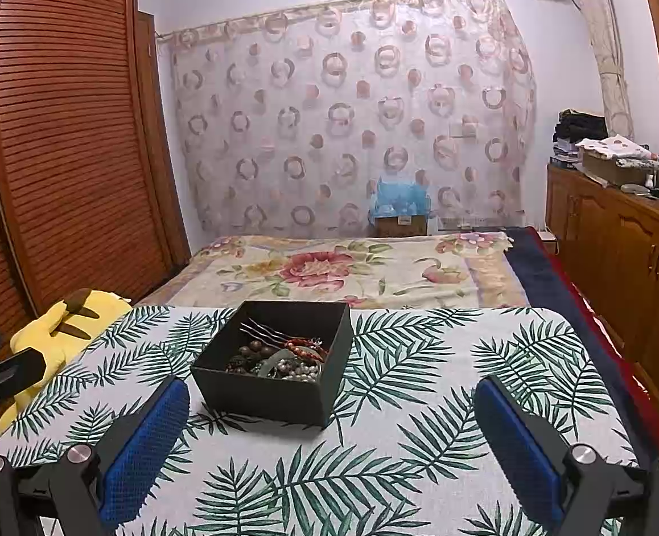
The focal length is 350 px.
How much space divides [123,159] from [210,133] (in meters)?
1.116

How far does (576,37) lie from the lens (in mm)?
1454

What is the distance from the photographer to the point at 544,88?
1674 mm

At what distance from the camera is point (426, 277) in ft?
3.833

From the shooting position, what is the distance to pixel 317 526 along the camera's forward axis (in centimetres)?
20.1

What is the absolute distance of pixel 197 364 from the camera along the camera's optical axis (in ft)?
1.024

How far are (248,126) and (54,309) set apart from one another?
178.2cm

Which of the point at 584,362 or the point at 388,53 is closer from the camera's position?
the point at 584,362

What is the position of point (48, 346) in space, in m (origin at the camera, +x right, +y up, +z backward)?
(-0.602, -0.159, -0.558)

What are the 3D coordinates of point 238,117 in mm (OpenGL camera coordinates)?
(-593, 986, -2083)

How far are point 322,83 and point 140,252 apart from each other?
1.450 meters

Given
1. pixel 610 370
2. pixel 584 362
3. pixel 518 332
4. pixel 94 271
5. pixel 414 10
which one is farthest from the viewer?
pixel 414 10

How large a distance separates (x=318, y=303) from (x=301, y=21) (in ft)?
6.925

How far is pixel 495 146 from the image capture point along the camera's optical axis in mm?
1880

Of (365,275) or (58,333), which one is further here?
(365,275)

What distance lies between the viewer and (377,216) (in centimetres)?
205.7

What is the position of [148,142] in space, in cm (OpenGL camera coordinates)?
(-76.5, 53.7, -127.6)

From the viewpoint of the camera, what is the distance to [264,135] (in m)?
2.113

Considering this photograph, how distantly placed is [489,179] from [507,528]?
6.959 ft

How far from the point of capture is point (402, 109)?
1938 mm

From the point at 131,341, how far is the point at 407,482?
42.9 cm

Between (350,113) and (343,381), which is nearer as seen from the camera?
(343,381)

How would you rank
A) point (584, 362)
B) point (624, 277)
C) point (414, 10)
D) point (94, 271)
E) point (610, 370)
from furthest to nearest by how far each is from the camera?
point (414, 10) > point (624, 277) > point (94, 271) > point (610, 370) > point (584, 362)
